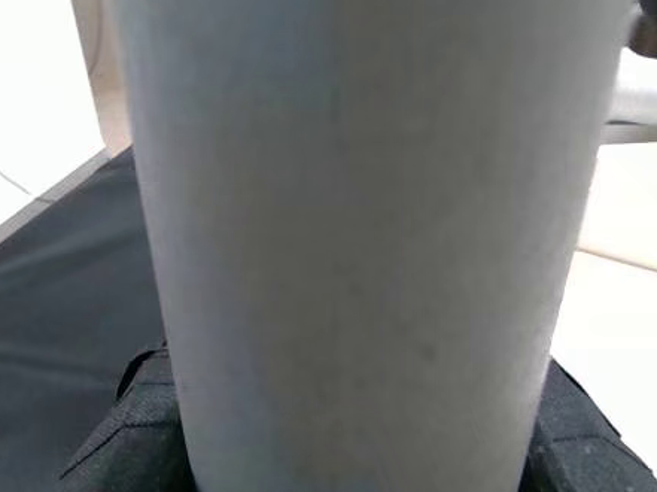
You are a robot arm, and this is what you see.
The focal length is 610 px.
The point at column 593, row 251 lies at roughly 259 mm from the camera.
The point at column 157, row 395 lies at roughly 70 mm from the camera.
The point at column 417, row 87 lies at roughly 46 mm from the camera.
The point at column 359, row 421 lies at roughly 51 mm from the camera.
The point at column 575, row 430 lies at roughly 67 mm from the camera.
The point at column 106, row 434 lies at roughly 65 mm from the camera.
